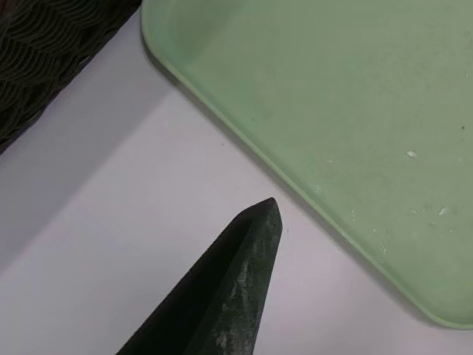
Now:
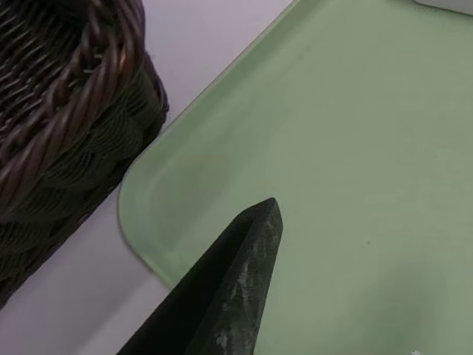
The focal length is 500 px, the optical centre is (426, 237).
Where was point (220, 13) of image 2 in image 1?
out of view
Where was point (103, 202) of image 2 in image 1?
[126, 22]
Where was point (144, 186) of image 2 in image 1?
[164, 4]
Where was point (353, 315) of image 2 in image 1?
[355, 120]
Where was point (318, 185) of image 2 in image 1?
[324, 5]
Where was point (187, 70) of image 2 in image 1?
out of view
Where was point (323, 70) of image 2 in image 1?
out of view
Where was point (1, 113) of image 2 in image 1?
out of view
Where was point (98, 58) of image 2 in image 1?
out of view
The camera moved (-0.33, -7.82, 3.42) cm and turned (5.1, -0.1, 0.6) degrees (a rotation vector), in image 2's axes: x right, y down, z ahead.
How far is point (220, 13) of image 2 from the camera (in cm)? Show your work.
Same point in image 1: out of view, so can't triangulate
Depth ≈ 27.7 cm
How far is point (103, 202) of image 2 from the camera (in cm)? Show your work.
Same point in image 1: (126, 22)
Lens distortion: too large to triangulate
Depth ≈ 26.4 cm
